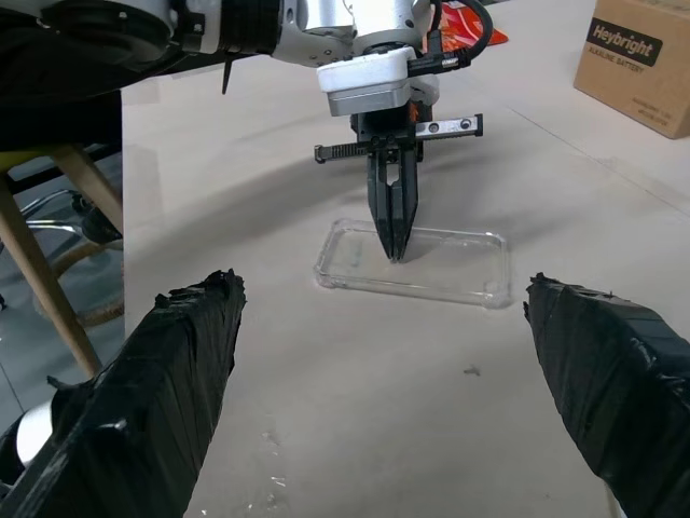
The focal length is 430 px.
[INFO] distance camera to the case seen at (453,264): 276 millimeters
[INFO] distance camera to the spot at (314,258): 296 millimeters
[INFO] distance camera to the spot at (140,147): 432 millimeters
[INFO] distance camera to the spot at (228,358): 95 millimeters
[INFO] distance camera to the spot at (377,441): 202 millimeters
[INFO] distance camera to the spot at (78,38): 226 millimeters
